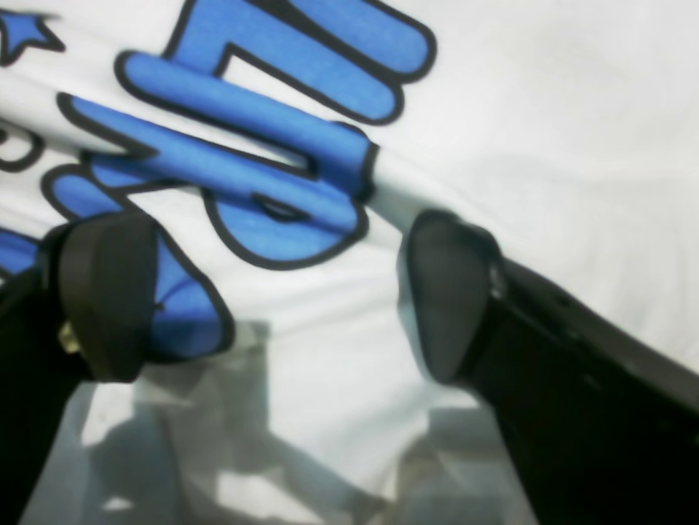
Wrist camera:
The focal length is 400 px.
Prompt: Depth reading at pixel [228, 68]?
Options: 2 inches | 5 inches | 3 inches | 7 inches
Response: 5 inches

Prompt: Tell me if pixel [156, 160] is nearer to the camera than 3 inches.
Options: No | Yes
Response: No

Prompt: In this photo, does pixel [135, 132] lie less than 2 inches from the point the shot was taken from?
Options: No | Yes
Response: No

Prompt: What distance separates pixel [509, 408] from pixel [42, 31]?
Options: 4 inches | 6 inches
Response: 6 inches

